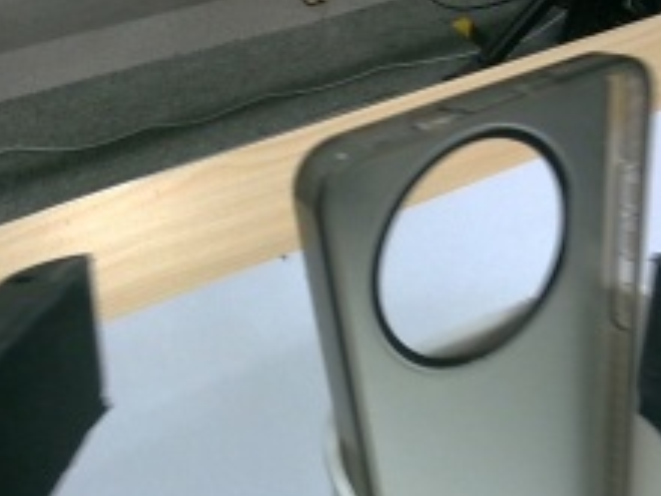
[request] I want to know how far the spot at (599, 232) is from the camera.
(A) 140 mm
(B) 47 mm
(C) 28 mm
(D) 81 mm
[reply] A
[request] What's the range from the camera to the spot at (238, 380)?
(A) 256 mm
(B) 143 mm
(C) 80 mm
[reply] A
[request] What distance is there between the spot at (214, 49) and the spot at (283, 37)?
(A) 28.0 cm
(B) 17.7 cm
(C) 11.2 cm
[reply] B
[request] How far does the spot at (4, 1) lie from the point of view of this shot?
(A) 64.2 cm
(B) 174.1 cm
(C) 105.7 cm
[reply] B
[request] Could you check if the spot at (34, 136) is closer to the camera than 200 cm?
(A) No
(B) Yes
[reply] B
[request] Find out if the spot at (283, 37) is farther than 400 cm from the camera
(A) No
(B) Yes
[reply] A
